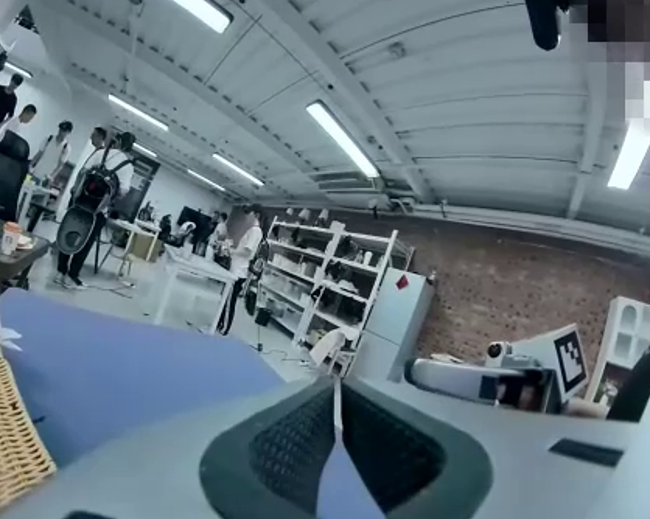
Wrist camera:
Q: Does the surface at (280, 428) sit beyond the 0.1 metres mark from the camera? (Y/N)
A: N.
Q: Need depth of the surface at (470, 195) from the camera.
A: 2.9 metres.
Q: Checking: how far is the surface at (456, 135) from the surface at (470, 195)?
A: 1.2 metres.
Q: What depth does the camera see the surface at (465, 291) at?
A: 2.7 metres.
